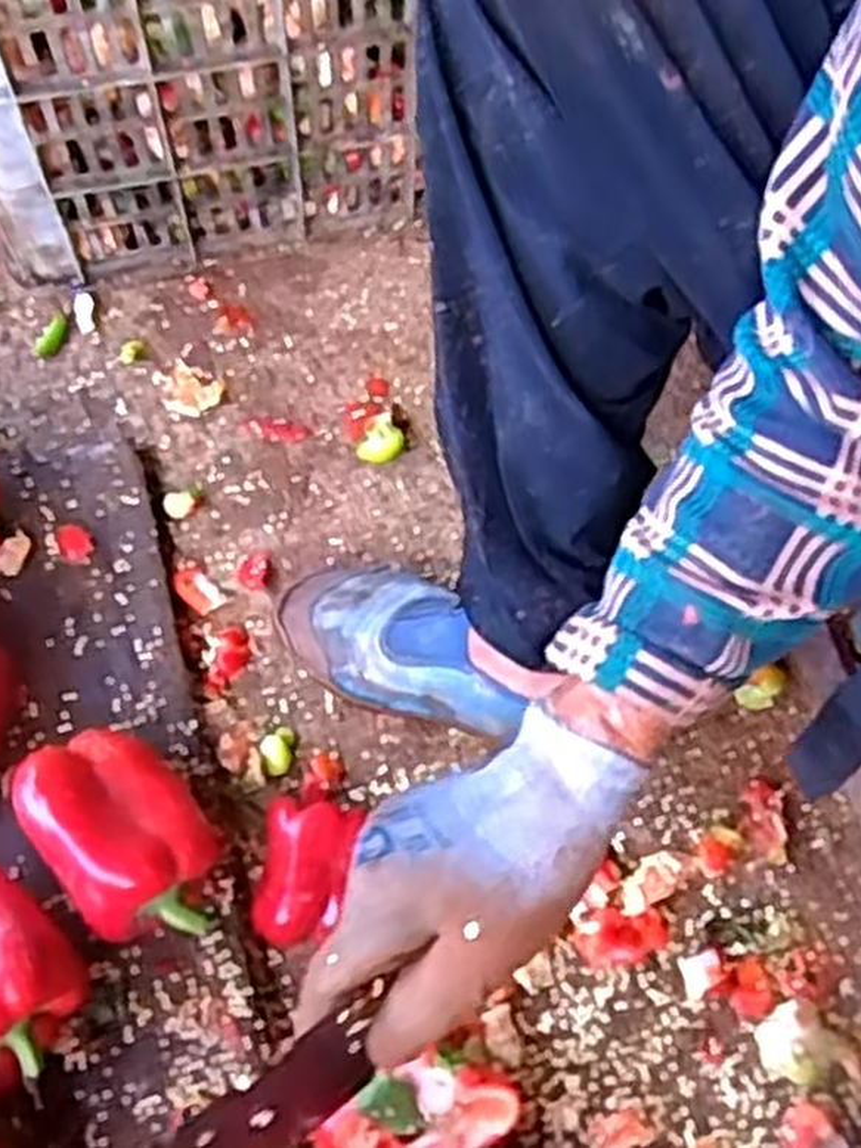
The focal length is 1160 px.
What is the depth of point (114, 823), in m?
0.59
